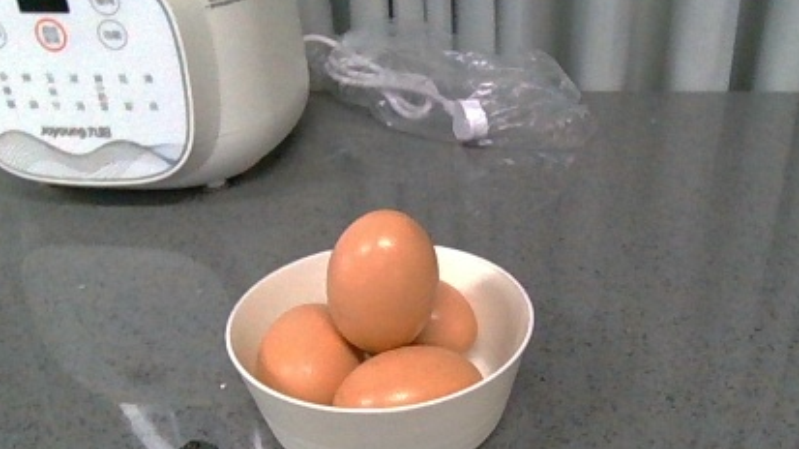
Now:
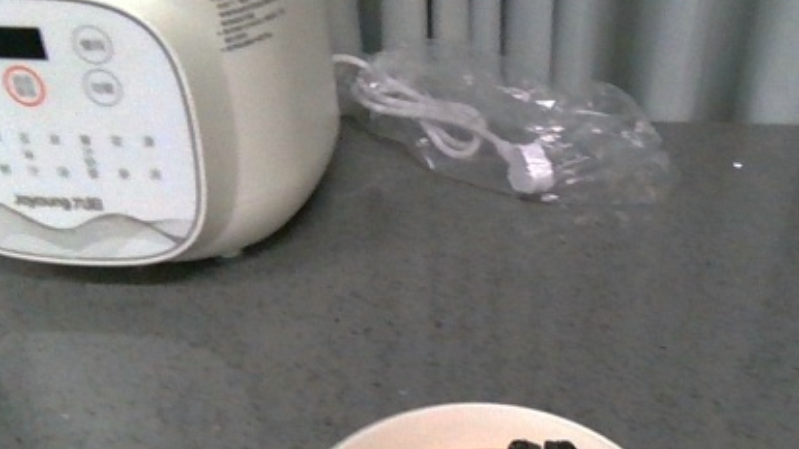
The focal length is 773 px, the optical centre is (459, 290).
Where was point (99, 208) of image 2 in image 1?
[108, 135]
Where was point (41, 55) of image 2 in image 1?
[65, 9]
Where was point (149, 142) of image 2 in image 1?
[149, 79]
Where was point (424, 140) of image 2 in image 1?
[383, 102]
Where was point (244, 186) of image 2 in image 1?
[226, 119]
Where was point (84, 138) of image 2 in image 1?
[97, 77]
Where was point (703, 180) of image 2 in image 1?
[620, 132]
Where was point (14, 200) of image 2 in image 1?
[40, 131]
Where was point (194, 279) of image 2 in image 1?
[186, 202]
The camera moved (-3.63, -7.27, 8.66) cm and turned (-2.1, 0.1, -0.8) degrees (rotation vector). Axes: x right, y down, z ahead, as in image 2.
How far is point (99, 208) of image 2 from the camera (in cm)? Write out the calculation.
Same point in image 1: (108, 135)
Lens distortion: small
Corrected for the turn = (108, 135) rotated by (2.1, -0.1, 0.8) degrees = (106, 100)
Parallax in y = 100 - 208 = -108 px
Pixels from centre = 100 - 290 = -190 px
Depth = (focal length × move down - pixels from centre × move ahead) / parallax = (773 × (-7.27) - (-190) × 8.66) / (-108) = (-5619.71 - (-1645.4)) / (-108) = -3974.31 / (-108) = 36.8 cm
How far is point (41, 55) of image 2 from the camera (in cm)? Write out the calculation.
Same point in image 1: (65, 9)
Lens distortion: small
Corrected for the turn = (65, 9) rotated by (2.1, -0.1, 0.8) degrees = (62, -29)
Parallax in y = -29 - 55 = -84 px
Pixels from centre = -29 - 290 = -319 px
Depth = (focal length × move down - pixels from centre × move ahead) / parallax = (773 × (-7.27) - (-319) × 8.66) / (-84) = (-5619.71 - (-2762.54)) / (-84) = -2857.17 / (-84) = 34.0 cm
